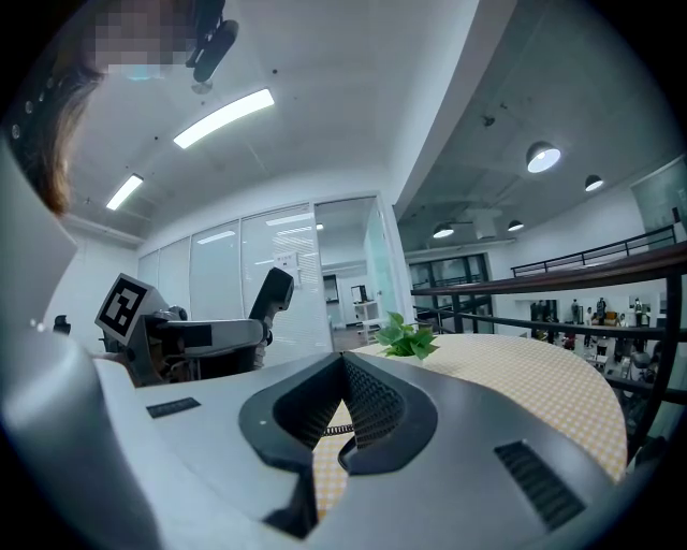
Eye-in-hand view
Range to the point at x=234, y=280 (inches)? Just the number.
78.3

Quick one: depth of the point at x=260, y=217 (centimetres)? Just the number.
209.0

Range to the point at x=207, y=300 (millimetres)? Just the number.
1975

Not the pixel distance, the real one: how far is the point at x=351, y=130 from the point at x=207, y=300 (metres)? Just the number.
3.338

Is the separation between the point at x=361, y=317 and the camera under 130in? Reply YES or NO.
NO.

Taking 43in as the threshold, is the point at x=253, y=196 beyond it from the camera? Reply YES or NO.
YES.

